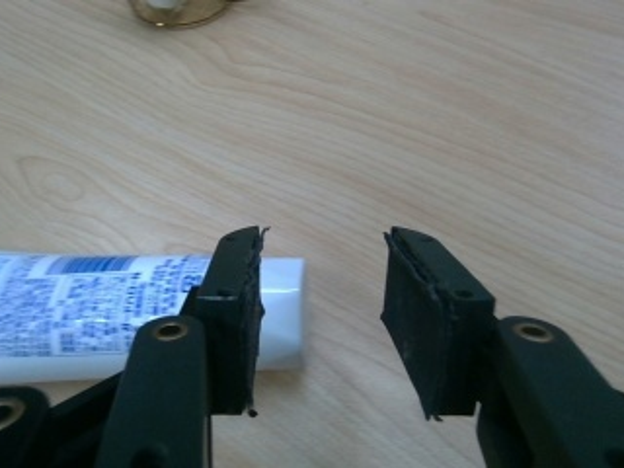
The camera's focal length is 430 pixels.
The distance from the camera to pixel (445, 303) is 7.6 cm.
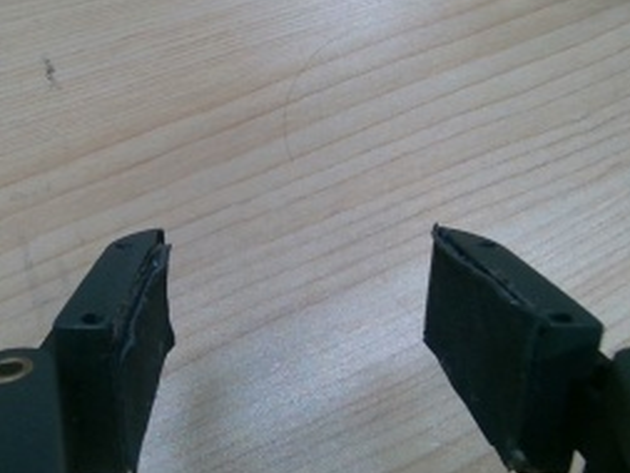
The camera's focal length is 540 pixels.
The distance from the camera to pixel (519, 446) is 7.9 cm.
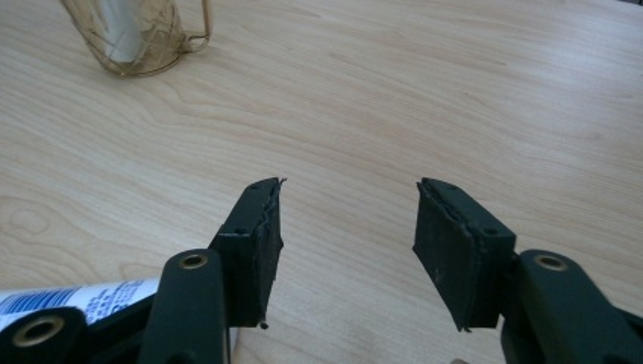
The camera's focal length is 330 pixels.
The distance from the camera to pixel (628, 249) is 18.4 cm.
